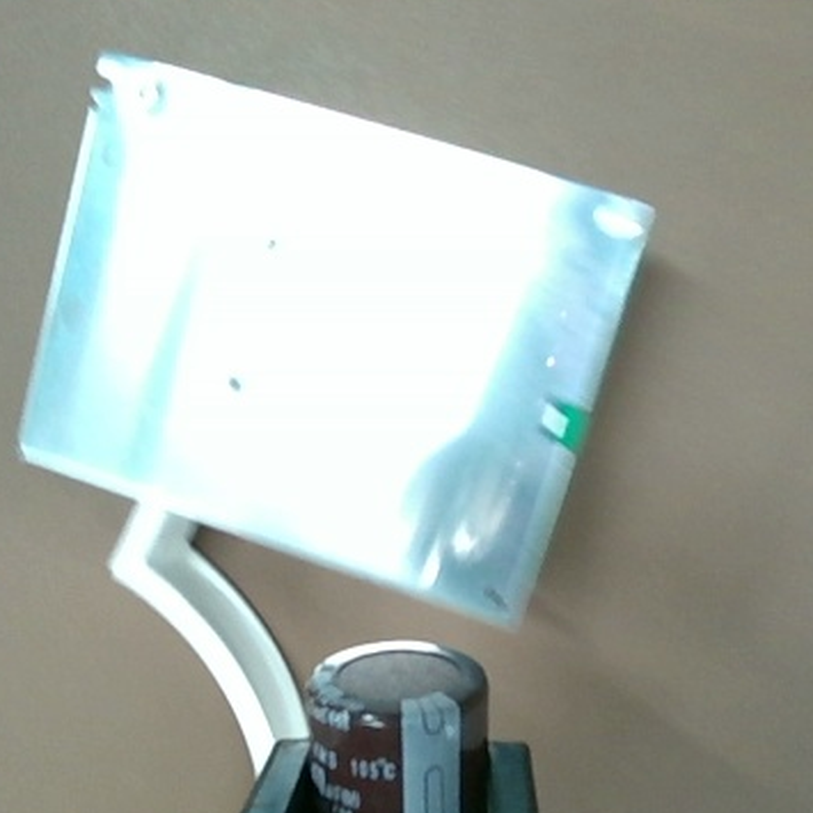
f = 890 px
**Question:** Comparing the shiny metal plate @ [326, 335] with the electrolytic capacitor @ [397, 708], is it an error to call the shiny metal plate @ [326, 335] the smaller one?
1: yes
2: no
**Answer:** 1: yes

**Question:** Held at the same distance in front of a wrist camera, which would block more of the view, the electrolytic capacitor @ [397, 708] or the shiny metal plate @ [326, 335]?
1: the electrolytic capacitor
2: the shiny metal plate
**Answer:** 2: the shiny metal plate

